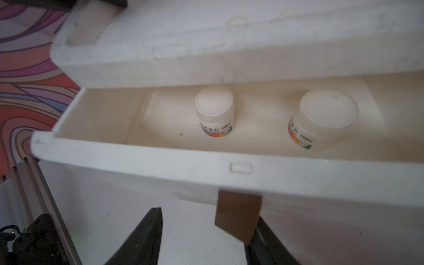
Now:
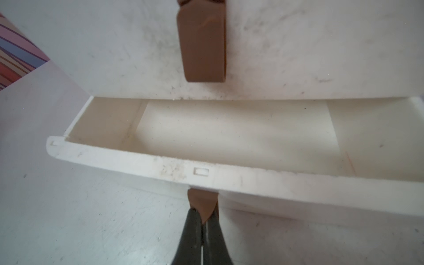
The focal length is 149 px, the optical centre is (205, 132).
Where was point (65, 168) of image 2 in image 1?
[139, 209]
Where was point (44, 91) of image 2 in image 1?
hidden
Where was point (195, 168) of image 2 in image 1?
moved
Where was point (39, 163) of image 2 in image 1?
[117, 206]
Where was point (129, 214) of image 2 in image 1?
[192, 238]
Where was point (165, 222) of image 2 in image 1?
[217, 241]
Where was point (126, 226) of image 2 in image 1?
[192, 246]
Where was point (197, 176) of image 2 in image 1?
moved
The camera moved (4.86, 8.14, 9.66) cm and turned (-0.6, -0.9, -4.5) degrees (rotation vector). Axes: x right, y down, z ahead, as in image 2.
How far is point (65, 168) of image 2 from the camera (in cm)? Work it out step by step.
In image 1: (139, 209)
Lens distortion: small, but non-square pixels can throw off triangulation
Depth: about 19.3 cm
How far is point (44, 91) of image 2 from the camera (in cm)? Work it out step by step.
In image 1: hidden, so can't triangulate
Depth: about 29.0 cm
